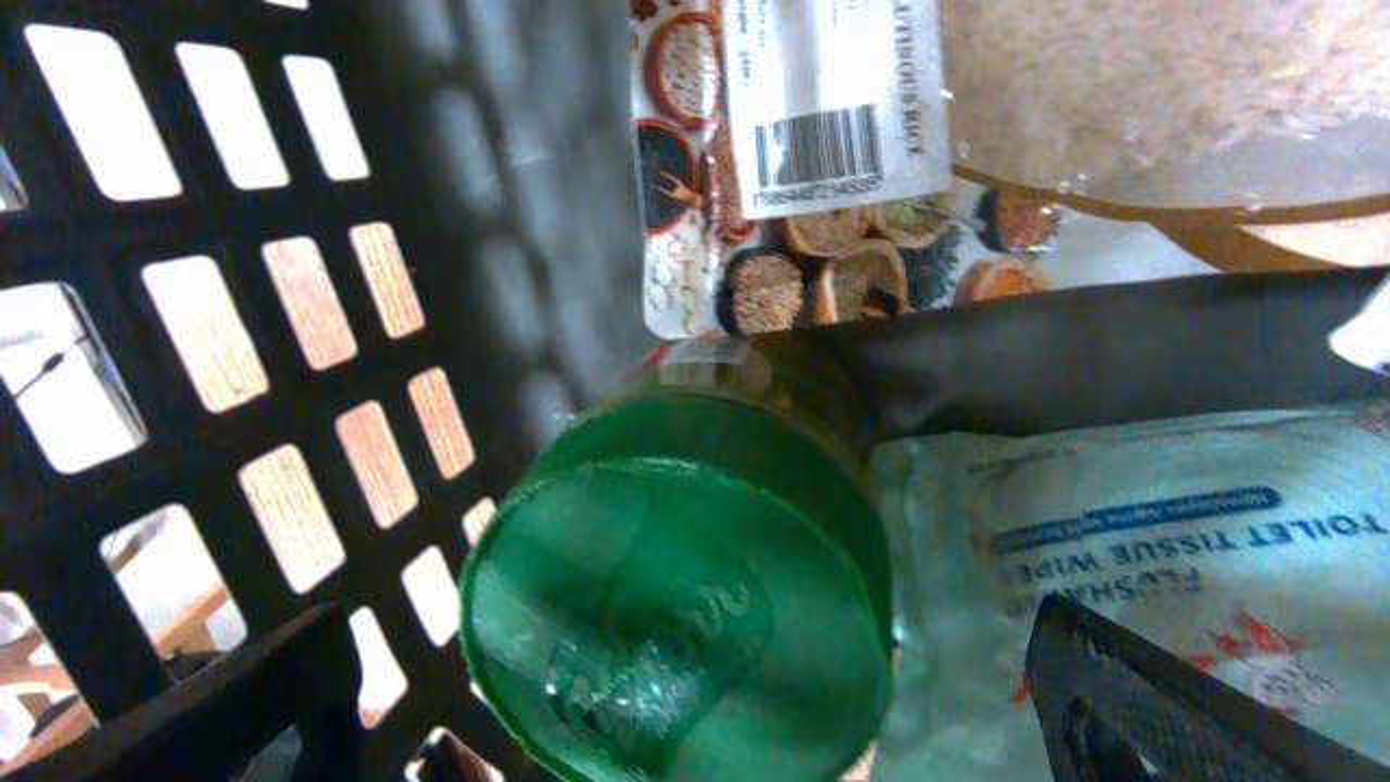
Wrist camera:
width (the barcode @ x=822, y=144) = 1.1 centimeters.
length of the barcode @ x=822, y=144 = 2.1 centimeters.
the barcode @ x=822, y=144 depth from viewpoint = 12.1 centimeters.
